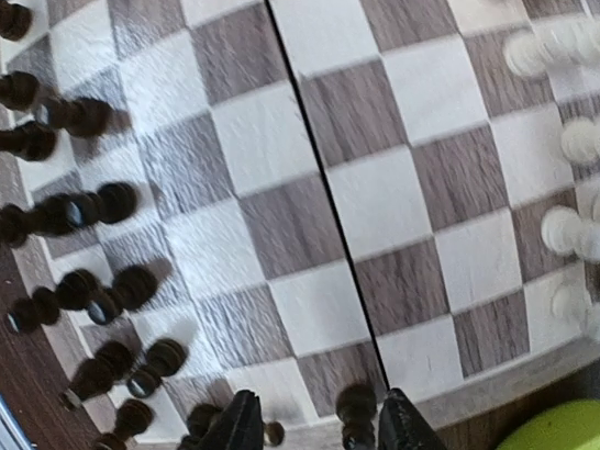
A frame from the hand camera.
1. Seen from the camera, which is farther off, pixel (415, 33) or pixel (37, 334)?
pixel (37, 334)
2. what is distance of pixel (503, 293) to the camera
0.120 metres
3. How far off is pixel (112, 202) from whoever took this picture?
0.115 metres
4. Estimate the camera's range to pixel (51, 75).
0.119 metres
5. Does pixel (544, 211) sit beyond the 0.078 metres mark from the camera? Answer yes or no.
yes
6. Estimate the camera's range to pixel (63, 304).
0.116 metres
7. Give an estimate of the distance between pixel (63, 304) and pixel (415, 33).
0.154 metres
